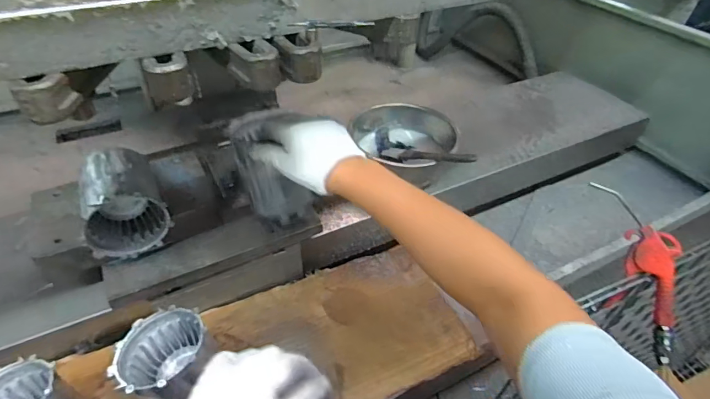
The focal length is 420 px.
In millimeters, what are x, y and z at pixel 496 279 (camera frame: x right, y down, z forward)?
(127, 71, 376)

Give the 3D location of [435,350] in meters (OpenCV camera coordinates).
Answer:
(0.108, 0.204, 0.567)

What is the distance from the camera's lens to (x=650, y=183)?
0.95 meters

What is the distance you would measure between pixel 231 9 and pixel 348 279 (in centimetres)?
43.1

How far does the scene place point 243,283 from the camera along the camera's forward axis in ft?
2.01

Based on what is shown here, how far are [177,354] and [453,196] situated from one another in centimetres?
53.0

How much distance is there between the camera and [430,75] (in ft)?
4.29

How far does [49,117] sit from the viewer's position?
28.8 cm

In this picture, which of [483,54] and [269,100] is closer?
[269,100]

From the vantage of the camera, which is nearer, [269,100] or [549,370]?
[549,370]

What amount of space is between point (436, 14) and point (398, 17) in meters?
1.16

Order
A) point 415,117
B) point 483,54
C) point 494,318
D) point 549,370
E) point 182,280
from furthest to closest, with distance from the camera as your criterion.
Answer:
point 483,54, point 415,117, point 182,280, point 494,318, point 549,370

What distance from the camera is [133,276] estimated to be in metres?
0.52

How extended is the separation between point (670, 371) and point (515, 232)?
0.94 metres

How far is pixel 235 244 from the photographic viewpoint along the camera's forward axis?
0.58 m

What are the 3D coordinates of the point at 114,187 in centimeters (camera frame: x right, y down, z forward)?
(-28.3, -1.5, 49.5)

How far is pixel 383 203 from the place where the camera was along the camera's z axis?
429 mm

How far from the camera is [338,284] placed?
2.089 feet

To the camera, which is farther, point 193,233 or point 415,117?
point 415,117

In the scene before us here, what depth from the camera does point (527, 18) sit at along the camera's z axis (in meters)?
1.54

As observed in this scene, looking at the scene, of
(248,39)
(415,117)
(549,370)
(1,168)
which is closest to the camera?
(549,370)

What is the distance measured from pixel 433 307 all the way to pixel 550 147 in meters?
0.46

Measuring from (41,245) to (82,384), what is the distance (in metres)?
0.18
